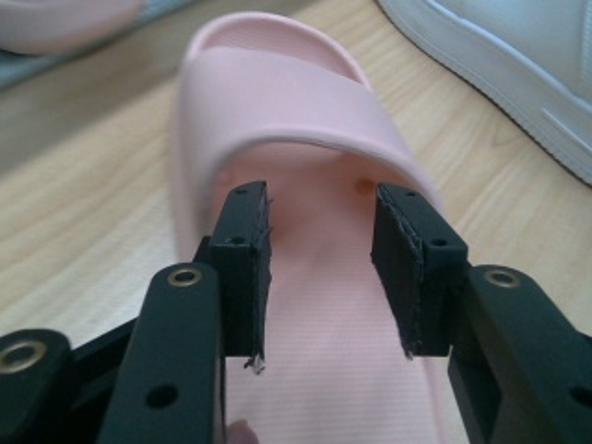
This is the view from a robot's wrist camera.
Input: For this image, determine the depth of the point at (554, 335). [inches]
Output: 2.4 in
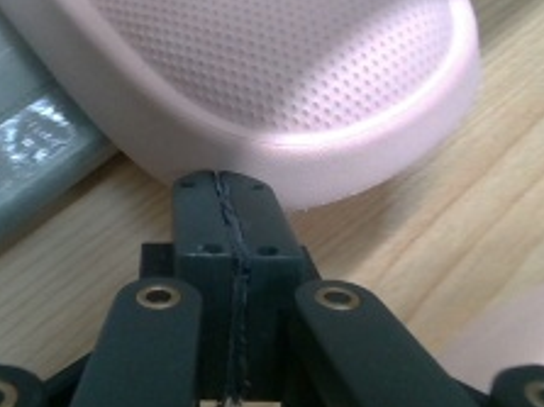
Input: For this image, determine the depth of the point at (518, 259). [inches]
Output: 5.9 in
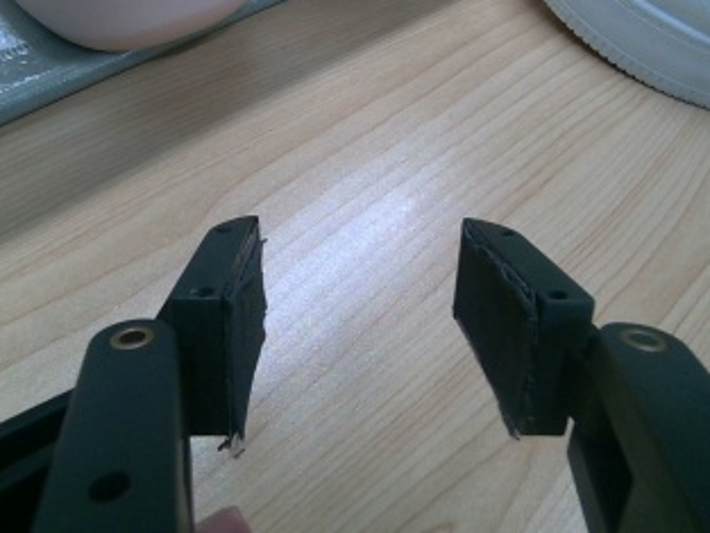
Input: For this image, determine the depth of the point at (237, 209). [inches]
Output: 6.9 in
